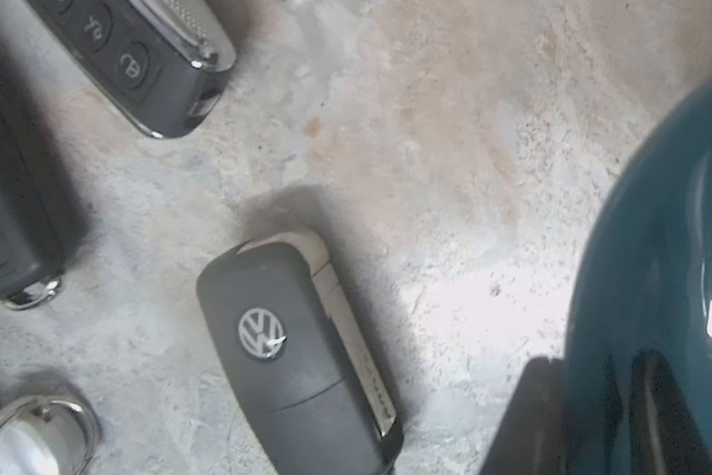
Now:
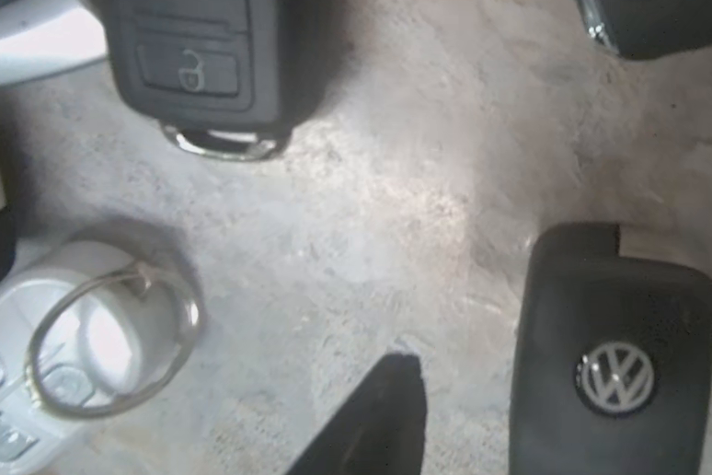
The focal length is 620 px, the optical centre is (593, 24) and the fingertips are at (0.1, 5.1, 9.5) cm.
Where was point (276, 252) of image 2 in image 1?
[114, 355]
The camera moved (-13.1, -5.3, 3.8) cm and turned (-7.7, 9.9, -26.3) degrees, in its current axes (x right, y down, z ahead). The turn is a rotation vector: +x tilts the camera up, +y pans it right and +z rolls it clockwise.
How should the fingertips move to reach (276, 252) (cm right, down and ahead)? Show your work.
In image 1: (114, 355)
Lens distortion: small
Without the rotation = (114, 355) rotated by (7.7, -9.9, 26.3) degrees = (-158, 7)
Disparity in x = -158 − 276 = -434 px
Pixels from centre = -158 − 593 = -751 px
Depth = (focal length × move right − pixels from centre × move ahead) ÷ disparity = (620 × (-13.1) − (-751) × 3.8) ÷ (-434) = (-8122 − (-2853.8)) ÷ (-434) = -5268.2 ÷ (-434) = 12.1 cm
Right of the camera ≈ -6.2 cm
Down from the camera ≈ 4.1 cm
Offset = (right, down, depth) − fingertips = (-6.2, 4.1, 12.1) − (0.1, 5.1, 9.5) = (-6.3, -1.0, 2.6) cm
Between the fingers? no
